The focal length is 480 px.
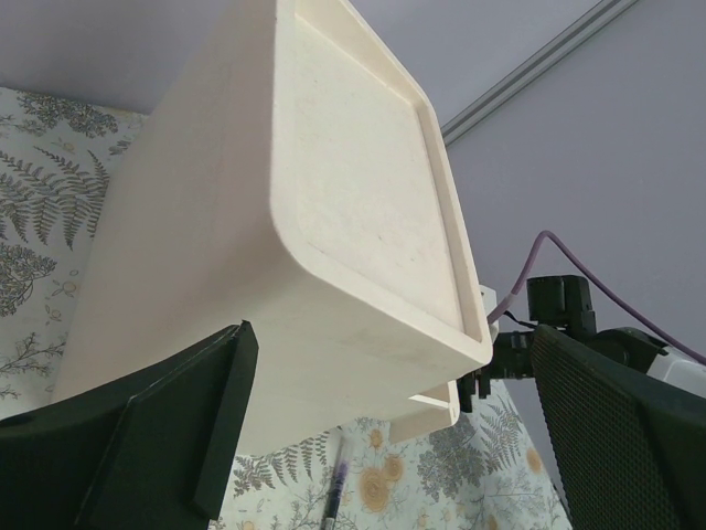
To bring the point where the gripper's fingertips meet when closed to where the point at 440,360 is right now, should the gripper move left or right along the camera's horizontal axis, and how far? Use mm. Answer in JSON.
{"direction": "right", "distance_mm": 41}

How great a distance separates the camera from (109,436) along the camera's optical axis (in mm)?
78

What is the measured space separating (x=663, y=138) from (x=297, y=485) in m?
0.692

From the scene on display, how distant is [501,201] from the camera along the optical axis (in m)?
0.845

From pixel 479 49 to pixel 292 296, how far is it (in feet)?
2.046

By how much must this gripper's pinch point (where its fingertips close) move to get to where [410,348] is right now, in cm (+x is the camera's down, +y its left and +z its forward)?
(2.6, -2.1, 11.3)

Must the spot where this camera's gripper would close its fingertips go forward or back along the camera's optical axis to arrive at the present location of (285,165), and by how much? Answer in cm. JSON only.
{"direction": "forward", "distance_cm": 6.2}

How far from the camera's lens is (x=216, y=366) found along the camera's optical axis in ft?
0.397

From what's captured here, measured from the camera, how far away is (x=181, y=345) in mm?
240

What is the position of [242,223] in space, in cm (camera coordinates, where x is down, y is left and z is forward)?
(-1.7, 4.6, 20.5)

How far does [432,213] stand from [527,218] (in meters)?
0.523

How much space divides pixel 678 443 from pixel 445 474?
58.4 centimetres

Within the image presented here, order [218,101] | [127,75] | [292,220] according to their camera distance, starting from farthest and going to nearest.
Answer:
[127,75], [218,101], [292,220]

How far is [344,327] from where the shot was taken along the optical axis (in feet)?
0.765

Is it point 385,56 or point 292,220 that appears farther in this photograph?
point 385,56

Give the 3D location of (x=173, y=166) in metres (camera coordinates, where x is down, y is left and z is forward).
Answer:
(-0.063, 0.114, 0.316)

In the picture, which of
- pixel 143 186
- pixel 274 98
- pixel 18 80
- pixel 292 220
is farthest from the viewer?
pixel 18 80

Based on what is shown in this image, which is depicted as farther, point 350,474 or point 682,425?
point 350,474

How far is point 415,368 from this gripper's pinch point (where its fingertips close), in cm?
14.5

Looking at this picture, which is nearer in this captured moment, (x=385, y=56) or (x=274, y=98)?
(x=274, y=98)

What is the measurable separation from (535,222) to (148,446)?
0.812 m

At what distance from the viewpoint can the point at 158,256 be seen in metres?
0.277

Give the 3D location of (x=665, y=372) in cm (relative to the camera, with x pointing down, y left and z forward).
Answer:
(10.4, -30.2, 42.7)

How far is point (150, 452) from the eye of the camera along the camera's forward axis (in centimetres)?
9.0

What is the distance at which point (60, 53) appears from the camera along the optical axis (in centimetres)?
44.0

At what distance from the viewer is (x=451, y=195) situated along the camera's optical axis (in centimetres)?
37.9

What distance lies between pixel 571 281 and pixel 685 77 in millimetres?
393
